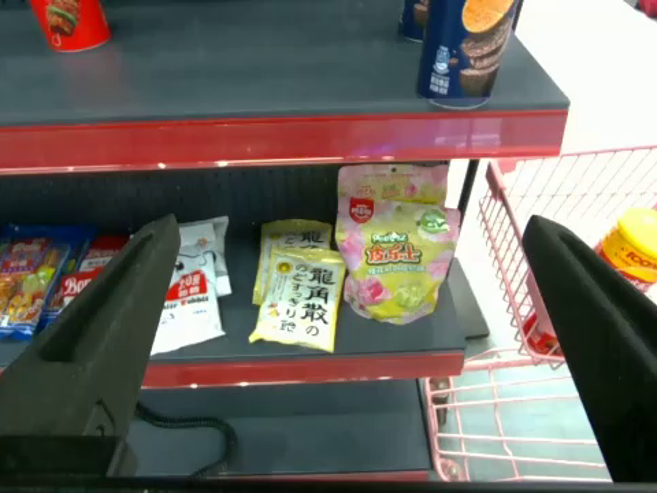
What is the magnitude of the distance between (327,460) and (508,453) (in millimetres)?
465

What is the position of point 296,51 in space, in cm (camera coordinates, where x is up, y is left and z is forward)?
(20.9, 3.5, 47.8)

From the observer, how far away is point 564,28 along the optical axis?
9.360ft

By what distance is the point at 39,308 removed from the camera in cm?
71.2

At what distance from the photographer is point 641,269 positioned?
17.76 inches

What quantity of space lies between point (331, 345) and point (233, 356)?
153 mm

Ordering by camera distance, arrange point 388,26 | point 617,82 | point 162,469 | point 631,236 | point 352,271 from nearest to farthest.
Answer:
1. point 631,236
2. point 388,26
3. point 352,271
4. point 162,469
5. point 617,82

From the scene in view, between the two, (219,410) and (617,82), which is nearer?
(219,410)

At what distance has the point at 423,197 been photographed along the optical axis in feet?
2.328

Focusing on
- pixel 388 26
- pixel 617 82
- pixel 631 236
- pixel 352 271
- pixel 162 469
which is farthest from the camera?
pixel 617 82

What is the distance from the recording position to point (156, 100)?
0.399 metres

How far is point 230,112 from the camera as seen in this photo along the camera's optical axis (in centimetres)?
38.0

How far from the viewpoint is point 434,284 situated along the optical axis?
0.686 meters

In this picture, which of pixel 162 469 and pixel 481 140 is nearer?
pixel 481 140

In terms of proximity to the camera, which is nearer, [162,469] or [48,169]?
[48,169]

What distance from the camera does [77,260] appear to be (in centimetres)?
79.6

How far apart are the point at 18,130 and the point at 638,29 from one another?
11.509 feet

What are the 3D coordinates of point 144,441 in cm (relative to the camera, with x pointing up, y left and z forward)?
(-44.2, 41.8, 99.5)

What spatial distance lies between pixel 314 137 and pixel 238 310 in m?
0.429

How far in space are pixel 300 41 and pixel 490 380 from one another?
1.025 m

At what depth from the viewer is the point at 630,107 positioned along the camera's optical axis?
7.478 feet

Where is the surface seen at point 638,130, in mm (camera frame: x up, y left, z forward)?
(543, -1450, 2140)

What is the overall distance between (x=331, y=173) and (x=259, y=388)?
22.49 inches
